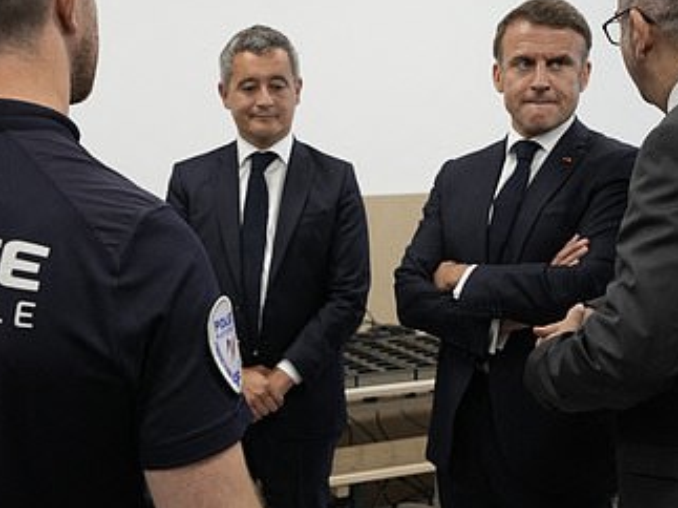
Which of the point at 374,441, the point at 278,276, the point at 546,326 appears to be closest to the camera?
the point at 546,326

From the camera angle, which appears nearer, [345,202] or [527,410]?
[527,410]

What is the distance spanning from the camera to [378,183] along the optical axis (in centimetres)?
432

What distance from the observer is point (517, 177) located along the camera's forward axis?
7.51ft

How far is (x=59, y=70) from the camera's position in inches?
40.3

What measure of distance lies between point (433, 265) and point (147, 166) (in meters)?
1.79

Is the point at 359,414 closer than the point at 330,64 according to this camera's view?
Yes

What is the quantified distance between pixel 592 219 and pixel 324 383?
0.80 meters

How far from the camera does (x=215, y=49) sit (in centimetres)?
395

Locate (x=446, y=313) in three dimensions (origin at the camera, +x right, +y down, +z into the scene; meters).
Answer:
(0.23, 0.13, 2.25)

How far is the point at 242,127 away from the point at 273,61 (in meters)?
0.19

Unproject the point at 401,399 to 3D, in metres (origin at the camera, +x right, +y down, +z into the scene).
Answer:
(0.21, 0.50, 3.57)

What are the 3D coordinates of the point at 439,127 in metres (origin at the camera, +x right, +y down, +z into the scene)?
(0.43, -0.54, 4.46)

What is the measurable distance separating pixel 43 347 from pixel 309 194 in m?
1.75

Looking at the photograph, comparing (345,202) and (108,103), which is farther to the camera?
(108,103)

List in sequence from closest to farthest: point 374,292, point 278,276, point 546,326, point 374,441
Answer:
1. point 546,326
2. point 278,276
3. point 374,441
4. point 374,292

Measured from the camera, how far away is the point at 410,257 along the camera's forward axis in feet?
8.00

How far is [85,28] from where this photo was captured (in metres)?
1.05

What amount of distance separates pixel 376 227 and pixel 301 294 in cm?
165

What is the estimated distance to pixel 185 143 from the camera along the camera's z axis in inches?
155

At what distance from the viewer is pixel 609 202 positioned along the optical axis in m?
2.19

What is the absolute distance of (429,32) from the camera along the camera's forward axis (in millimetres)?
4411

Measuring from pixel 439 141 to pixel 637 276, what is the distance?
2915 millimetres
